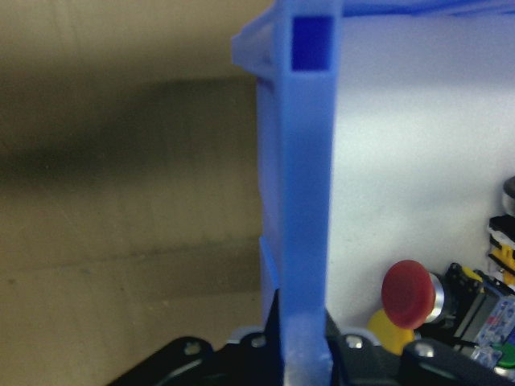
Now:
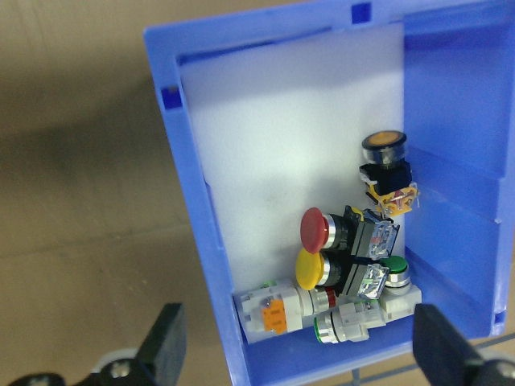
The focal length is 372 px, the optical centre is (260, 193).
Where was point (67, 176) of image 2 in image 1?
[94, 190]
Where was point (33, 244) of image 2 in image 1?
[54, 258]
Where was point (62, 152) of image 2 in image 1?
[90, 165]
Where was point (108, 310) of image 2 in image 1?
[126, 330]
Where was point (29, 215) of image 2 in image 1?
[52, 228]
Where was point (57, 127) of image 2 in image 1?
[87, 138]
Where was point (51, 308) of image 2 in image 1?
[68, 324]
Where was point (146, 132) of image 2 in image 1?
[180, 148]
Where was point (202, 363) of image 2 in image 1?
out of view
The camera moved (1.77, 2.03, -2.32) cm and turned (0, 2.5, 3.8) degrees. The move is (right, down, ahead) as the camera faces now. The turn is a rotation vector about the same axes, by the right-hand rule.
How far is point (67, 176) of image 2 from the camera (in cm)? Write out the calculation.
Match in image 1: (94, 190)
Lens distortion: small
With the camera's turn undone = (94, 190) rotated by (0, -2.5, -3.8) degrees = (74, 202)
Disparity in y = 202 - 176 = 26 px
Pixels from centre = 202 - 193 = 9 px
Depth = (focal length × move down - pixels from centre × move ahead) / disparity = (372 × 2.03 - 9 × (-2.32)) / 26 = (755.16 - (-20.88)) / 26 = 776.04 / 26 = 29.8 cm
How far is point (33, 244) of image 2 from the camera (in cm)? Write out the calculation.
Match in image 1: (54, 258)
Lens distortion: small
With the camera's turn undone = (54, 258) rotated by (0, -2.5, -3.8) degrees = (37, 274)
Disparity in y = 274 - 244 = 30 px
Pixels from centre = 274 - 193 = 81 px
Depth = (focal length × move down - pixels from centre × move ahead) / disparity = (372 × 2.03 - 81 × (-2.32)) / 30 = (755.16 - (-187.92)) / 30 = 943.08 / 30 = 31.4 cm
